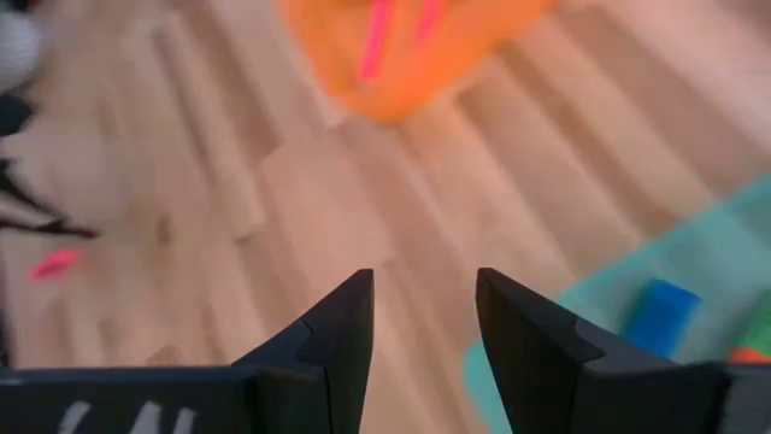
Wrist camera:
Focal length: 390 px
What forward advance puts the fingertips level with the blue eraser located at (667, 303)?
Around 8.6 cm
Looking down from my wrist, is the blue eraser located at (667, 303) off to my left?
No
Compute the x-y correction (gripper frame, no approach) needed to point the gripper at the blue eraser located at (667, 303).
13.8 cm to the right; 6.2 cm down
